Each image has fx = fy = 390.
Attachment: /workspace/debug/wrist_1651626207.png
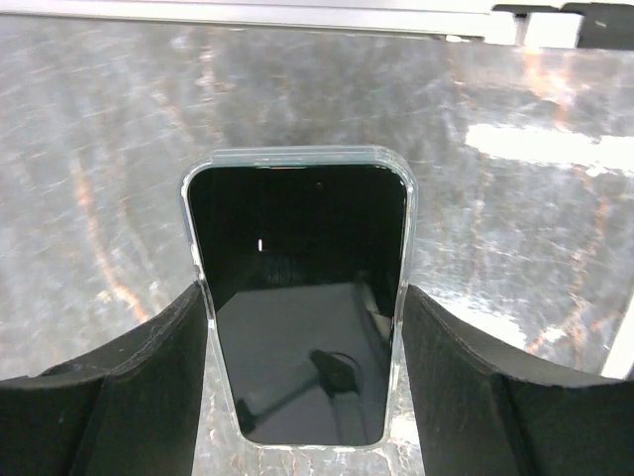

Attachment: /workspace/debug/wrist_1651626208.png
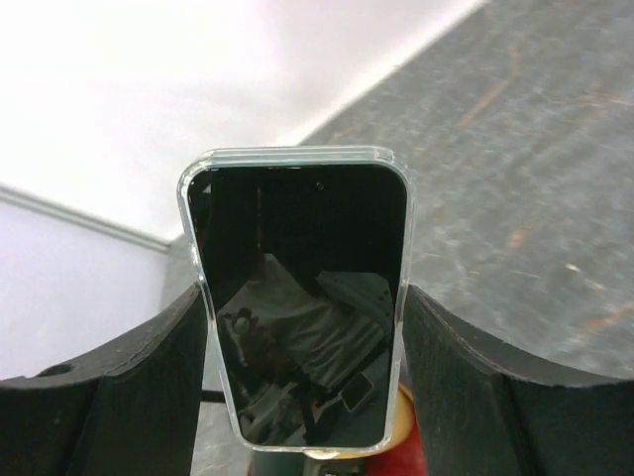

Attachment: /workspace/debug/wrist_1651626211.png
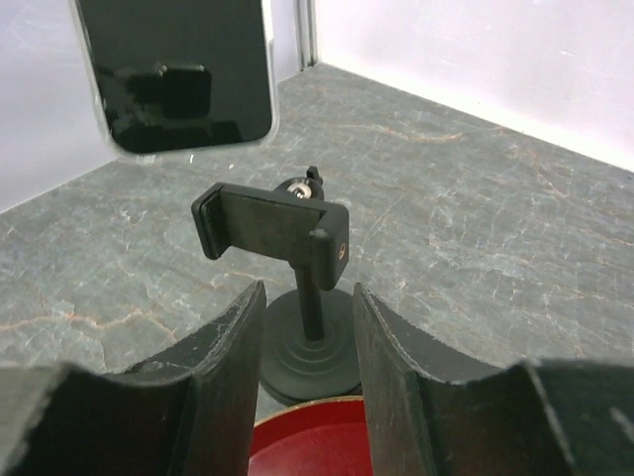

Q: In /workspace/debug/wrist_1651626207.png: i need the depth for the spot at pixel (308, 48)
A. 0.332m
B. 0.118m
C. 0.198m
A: C. 0.198m
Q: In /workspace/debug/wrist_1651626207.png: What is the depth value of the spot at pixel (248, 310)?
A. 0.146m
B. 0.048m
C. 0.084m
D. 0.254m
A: A. 0.146m
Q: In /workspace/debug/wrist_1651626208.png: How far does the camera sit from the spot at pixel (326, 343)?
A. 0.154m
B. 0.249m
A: A. 0.154m
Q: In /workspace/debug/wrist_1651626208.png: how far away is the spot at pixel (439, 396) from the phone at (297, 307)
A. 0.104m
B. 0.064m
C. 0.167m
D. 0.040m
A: B. 0.064m
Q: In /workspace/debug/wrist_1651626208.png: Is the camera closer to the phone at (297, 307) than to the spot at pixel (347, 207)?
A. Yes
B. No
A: B. No
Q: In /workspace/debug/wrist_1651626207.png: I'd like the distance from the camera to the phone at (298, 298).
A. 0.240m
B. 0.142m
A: B. 0.142m
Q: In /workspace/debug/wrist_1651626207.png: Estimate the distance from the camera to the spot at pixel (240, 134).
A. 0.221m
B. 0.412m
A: A. 0.221m
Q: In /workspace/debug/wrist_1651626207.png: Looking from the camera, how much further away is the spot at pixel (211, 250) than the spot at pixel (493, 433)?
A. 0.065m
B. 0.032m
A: A. 0.065m
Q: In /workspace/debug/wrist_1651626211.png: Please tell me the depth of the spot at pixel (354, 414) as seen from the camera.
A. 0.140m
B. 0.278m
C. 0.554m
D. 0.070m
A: B. 0.278m
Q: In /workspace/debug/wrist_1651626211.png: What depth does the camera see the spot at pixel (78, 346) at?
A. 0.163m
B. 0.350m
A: B. 0.350m
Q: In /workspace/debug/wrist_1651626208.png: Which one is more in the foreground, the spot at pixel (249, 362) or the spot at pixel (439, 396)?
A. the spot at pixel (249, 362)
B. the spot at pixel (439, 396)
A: B. the spot at pixel (439, 396)
